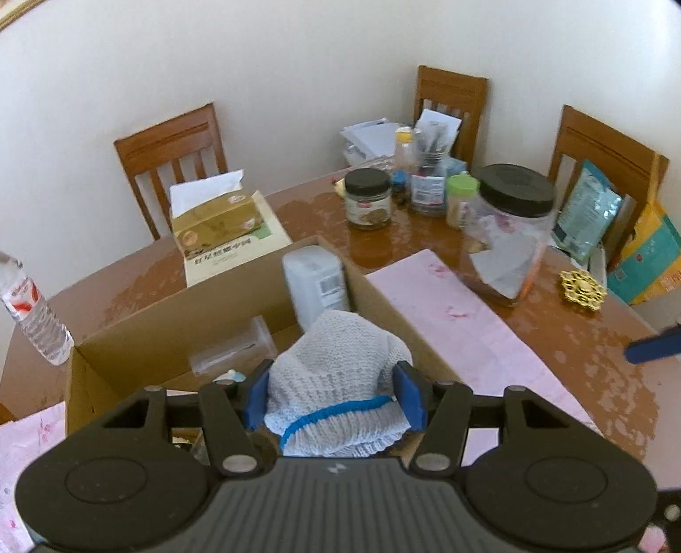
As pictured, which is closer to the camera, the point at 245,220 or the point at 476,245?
the point at 476,245

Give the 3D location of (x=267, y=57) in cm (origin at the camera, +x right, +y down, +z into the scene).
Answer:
(-26.2, -80.1, 97.9)

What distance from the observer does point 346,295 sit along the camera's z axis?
0.962ft

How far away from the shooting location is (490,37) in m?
0.847

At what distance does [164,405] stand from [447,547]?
0.082 metres

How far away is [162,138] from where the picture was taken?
0.955 meters

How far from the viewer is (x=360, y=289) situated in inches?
11.06

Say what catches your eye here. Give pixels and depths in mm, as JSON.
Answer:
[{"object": "knitted hat", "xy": [340, 367], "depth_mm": 134}]

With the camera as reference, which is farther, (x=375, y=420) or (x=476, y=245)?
(x=476, y=245)

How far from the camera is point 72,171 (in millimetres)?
849

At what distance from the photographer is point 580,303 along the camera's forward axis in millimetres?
341

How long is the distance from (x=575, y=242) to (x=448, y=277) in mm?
570

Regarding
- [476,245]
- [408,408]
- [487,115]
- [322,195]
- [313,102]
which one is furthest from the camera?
[313,102]

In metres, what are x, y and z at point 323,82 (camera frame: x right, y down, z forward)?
(-0.064, -0.765, 1.135)

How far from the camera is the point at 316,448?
0.115m

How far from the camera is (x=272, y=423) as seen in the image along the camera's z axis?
0.124 meters

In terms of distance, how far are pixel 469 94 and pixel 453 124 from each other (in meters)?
0.144

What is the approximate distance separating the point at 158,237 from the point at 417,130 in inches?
41.33
